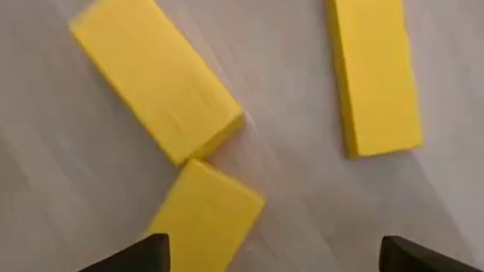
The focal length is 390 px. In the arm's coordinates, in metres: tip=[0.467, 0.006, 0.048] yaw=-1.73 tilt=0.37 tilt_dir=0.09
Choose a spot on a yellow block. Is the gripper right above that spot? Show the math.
Yellow block: at (178, 99)
Where the gripper would land: (280, 224)
Error right in the picture ≈ -0.035 m
Error up in the picture ≈ 0.046 m
Picture right, in the arm's axes = (cos(yaw), sin(yaw)) = (cos(-1.73), sin(-1.73)) = (-0.159, -0.987)
Picture up, in the arm's axes = (-sin(yaw), cos(yaw)) = (0.987, -0.159)
Move = error right × picture right + error up × picture up = -0.035 × (-0.159, -0.987) + 0.046 × (0.987, -0.159) = (0.051, 0.027) m
Target = tip + move = (0.467, 0.006) + (0.051, 0.027) = (0.518, 0.033) m
Distance to move = √(0.051² + 0.027²) = 0.058 m
Lined up (within 0.02 m)? 0.058 ≥ 0.02, so no
